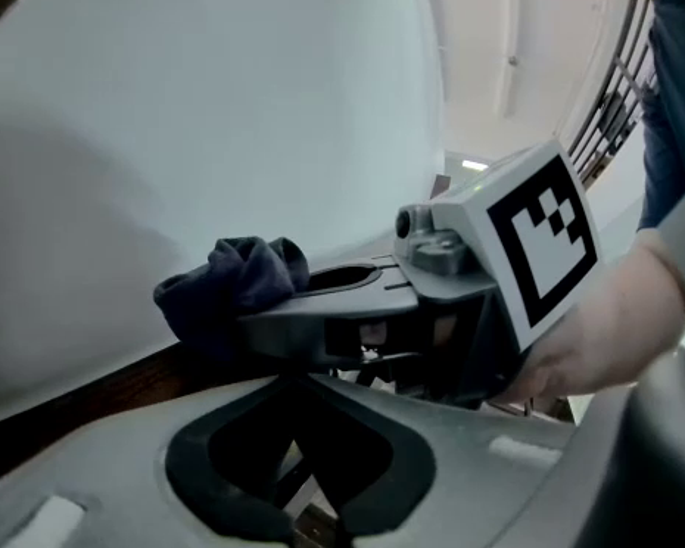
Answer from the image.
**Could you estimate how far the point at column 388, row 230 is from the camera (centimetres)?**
around 82.0 cm

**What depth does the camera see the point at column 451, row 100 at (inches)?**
around 147.6 in

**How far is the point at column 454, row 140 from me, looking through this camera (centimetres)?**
around 389.7 cm

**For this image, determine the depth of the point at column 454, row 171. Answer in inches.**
around 190.1 in

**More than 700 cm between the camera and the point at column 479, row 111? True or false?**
false

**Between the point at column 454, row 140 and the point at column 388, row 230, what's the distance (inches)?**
around 175.1 in

